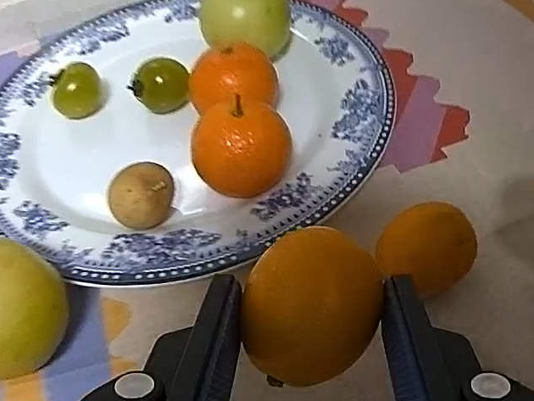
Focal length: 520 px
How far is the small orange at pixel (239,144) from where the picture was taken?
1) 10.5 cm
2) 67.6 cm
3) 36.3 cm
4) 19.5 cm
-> 4
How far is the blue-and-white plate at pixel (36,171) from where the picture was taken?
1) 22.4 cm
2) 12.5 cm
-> 1
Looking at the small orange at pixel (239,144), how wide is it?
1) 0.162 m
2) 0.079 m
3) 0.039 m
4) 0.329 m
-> 3
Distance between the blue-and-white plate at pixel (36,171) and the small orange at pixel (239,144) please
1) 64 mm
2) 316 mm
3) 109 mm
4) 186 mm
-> 3
